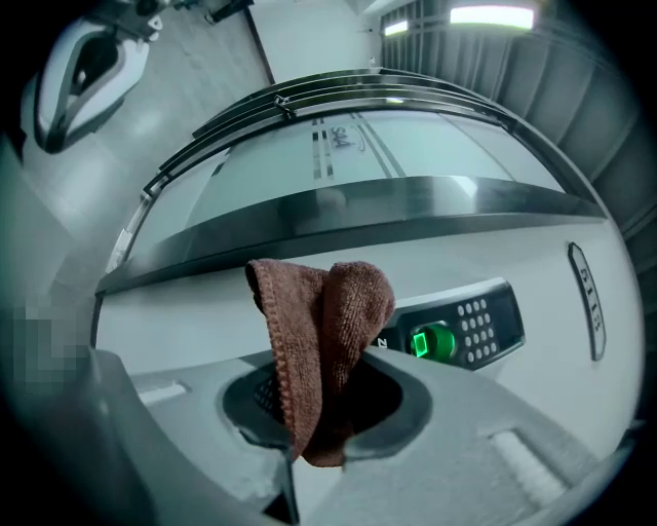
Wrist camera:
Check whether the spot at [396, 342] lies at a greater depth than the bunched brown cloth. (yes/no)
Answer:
yes
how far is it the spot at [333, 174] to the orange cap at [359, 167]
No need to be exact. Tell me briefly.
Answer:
I can't spot any orange cap.
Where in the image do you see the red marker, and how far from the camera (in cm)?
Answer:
There isn't a red marker in this view.
